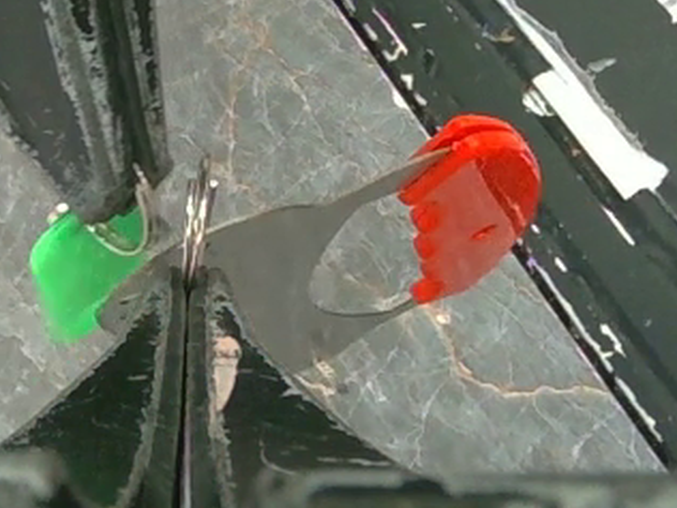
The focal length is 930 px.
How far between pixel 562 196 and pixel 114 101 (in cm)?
33.7

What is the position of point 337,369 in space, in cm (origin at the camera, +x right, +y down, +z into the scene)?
(-0.3, 5.5, 45.7)

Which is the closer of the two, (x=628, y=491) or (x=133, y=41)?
(x=628, y=491)

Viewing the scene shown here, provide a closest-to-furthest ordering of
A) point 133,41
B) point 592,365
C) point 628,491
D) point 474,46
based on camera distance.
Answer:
point 628,491 < point 133,41 < point 592,365 < point 474,46

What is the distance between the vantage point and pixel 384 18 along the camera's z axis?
47.5cm

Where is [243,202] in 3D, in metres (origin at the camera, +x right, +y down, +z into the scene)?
(-0.051, -0.027, 0.484)

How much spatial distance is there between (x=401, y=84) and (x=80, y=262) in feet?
1.09

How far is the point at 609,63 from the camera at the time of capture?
1.428ft

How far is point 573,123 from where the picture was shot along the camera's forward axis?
439 mm

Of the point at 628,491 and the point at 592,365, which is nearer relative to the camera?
the point at 628,491

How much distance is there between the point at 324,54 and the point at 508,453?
0.21 m

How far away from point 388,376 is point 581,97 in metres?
0.16

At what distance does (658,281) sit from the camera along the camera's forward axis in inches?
16.53

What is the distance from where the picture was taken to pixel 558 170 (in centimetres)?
44.0

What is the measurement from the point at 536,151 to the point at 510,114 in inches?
0.83

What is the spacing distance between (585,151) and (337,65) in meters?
0.13

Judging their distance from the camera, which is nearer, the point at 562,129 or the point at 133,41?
the point at 133,41

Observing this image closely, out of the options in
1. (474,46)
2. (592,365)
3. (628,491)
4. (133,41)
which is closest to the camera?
(628,491)

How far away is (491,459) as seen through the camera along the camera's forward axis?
431 mm

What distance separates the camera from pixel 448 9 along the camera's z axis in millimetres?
464

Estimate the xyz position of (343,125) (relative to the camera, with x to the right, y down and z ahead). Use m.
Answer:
(0.001, -0.066, 0.473)

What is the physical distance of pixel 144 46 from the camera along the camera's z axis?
0.13 metres

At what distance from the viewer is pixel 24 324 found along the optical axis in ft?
1.69
